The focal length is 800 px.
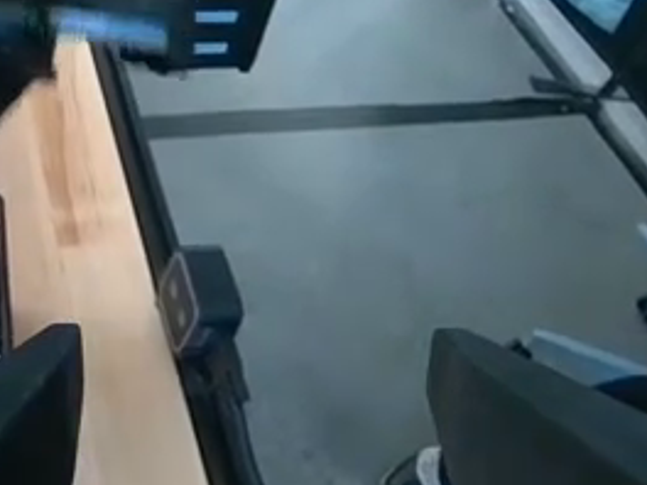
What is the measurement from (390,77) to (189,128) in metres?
0.601

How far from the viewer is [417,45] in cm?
223.2

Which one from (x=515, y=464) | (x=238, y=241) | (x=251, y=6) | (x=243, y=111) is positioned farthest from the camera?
(x=243, y=111)

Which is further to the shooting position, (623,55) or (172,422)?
(623,55)

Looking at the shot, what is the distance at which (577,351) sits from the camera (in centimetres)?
160.4

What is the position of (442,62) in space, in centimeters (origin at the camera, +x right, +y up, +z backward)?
(30.8, 48.5, -221.5)

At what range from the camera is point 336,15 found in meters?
2.192

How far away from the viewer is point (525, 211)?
1.932 meters

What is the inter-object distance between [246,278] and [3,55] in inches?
50.31

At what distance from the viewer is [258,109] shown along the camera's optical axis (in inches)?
73.23

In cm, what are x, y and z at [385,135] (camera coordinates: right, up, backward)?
(14.0, 25.5, -194.7)

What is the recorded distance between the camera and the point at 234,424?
1.324ft

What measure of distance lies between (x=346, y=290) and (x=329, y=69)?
67.7cm

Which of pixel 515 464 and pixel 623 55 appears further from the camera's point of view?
pixel 623 55

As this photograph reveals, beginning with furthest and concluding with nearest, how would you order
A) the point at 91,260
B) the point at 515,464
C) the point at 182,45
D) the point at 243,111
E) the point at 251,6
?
the point at 243,111 → the point at 251,6 → the point at 91,260 → the point at 182,45 → the point at 515,464

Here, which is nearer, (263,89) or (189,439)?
(189,439)

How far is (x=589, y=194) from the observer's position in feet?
6.715

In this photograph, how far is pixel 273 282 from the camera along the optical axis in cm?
156.8

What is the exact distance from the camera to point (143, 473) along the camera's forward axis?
0.389 meters

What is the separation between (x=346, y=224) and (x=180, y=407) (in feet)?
4.326

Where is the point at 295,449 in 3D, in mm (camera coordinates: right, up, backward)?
(-52, -353, -1370)

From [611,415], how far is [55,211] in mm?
430

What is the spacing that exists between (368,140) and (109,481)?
1588 mm
